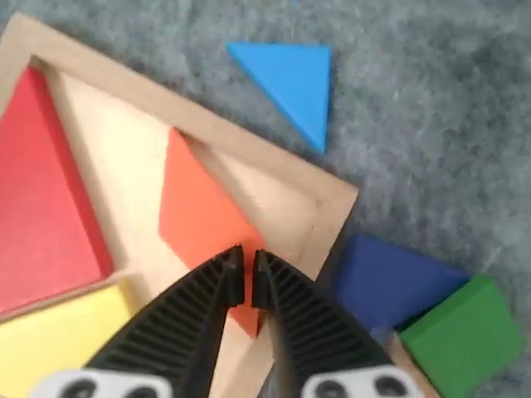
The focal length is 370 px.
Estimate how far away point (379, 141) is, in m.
0.13
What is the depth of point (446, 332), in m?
0.13
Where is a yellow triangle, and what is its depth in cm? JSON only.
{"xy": [58, 332], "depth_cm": 12.4}
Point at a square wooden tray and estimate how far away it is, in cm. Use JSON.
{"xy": [332, 199], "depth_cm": 12.6}
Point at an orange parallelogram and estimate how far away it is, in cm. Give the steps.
Location: (203, 219)
Opposite edges: (181, 258), (241, 210)
Span in the image = √((241 − 181)² + (258 − 210)²) = 77 px
True span ≈ 2.7 cm
Distance = focal length × true span ÷ span in the image = 370 × 2.7 ÷ 77 = 13.0 cm
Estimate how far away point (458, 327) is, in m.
0.13
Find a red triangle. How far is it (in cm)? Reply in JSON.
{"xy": [41, 199], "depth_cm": 12.3}
